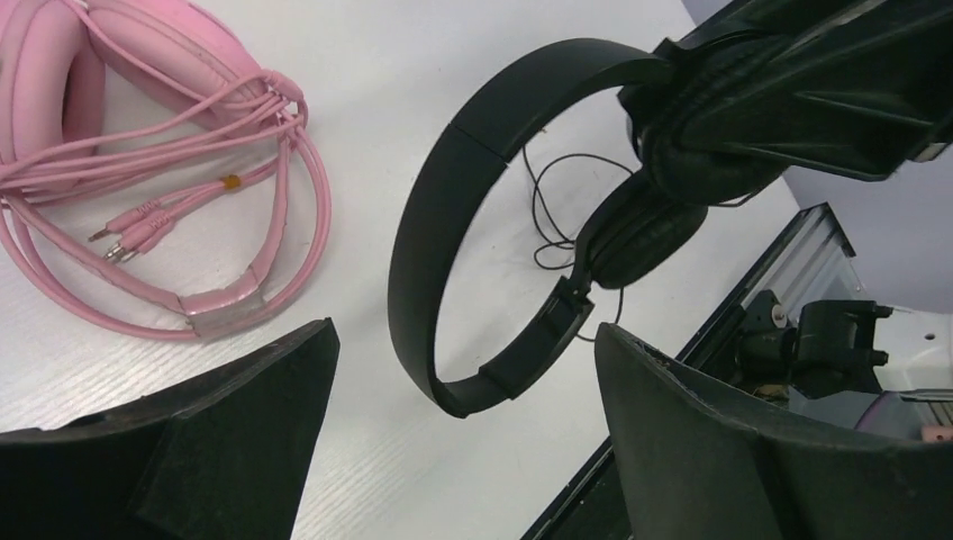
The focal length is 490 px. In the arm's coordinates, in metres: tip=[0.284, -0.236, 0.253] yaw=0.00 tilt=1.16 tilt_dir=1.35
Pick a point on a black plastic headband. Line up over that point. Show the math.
Black plastic headband: pixel (573, 68)
Spot straight below the gripper: (334, 360)
Offset right in the picture ≈ 0.013 m
Offset up in the picture ≈ 0.070 m
Picture right, in the arm's axes = (cos(yaw), sin(yaw)) = (cos(0.00), sin(0.00)) = (1.000, 0.000)
Picture up, in the arm's axes = (-sin(yaw), cos(yaw)) = (0.000, 1.000)
Move = offset right × picture right + offset up × picture up = 0.013 × (1.000, 0.000) + 0.070 × (0.000, 1.000) = (0.013, 0.070) m
Goal = tip + move = (0.284, -0.236) + (0.013, 0.070) = (0.297, -0.166) m
Length of the move = √(0.013² + 0.070²) = 0.071 m
Lined up before the move (within 0.02 m)? 0.071 ≥ 0.02, so no
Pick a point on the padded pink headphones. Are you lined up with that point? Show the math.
Padded pink headphones: pixel (156, 39)
Spot straight below the gripper: (334, 360)
Offset right in the picture ≈ -0.122 m
Offset up in the picture ≈ 0.163 m
Picture right, in the arm's axes = (cos(yaw), sin(yaw)) = (cos(0.00), sin(0.00)) = (1.000, 0.000)
Picture up, in the arm's axes = (-sin(yaw), cos(yaw)) = (0.000, 1.000)
Move = offset right × picture right + offset up × picture up = -0.122 × (1.000, 0.000) + 0.163 × (0.000, 1.000) = (-0.122, 0.163) m
Goal = tip + move = (0.284, -0.236) + (-0.122, 0.163) = (0.162, -0.073) m
Length of the move = √((-0.122)² + 0.163²) = 0.204 m
Lined up (within 0.02 m)? 0.204 ≥ 0.02, so no
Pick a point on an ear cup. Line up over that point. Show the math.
Ear cup: pixel (51, 64)
Spot straight below the gripper: (334, 360)
Offset right in the picture ≈ -0.163 m
Offset up in the picture ≈ 0.138 m
Picture right, in the arm's axes = (cos(yaw), sin(yaw)) = (cos(0.00), sin(0.00)) = (1.000, 0.000)
Picture up, in the arm's axes = (-sin(yaw), cos(yaw)) = (0.000, 1.000)
Move = offset right × picture right + offset up × picture up = -0.163 × (1.000, 0.000) + 0.138 × (0.000, 1.000) = (-0.163, 0.138) m
Goal = tip + move = (0.284, -0.236) + (-0.163, 0.138) = (0.121, -0.098) m
Length of the move = √((-0.163)² + 0.138²) = 0.214 m
Lined up before the move (within 0.02 m)? 0.214 ≥ 0.02, so no
